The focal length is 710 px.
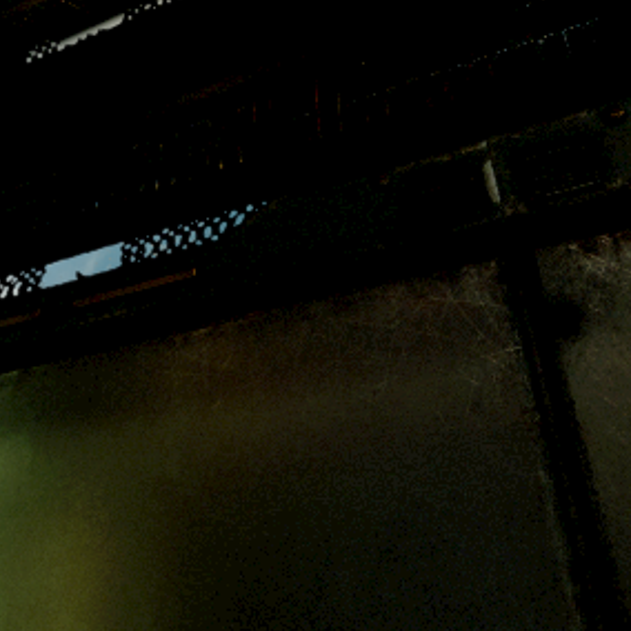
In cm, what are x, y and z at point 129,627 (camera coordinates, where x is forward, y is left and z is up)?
(228, 56, -89)

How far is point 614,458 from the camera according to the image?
1907 mm

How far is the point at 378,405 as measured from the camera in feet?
7.25

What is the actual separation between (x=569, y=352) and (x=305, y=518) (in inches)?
34.5

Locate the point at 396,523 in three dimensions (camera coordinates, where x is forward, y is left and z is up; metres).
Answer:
(2.07, -0.21, -0.53)

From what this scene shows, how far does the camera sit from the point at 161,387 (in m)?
2.57

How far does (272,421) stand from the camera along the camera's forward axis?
7.67ft

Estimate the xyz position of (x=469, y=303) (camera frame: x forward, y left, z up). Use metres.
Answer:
(2.21, -0.46, 0.05)

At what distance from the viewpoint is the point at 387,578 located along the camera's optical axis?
203cm

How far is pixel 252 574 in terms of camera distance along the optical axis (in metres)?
2.18

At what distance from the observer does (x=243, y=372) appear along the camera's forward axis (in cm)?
245

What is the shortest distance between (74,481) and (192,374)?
1.81ft

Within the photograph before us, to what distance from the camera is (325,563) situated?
211cm

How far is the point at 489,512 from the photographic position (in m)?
1.98
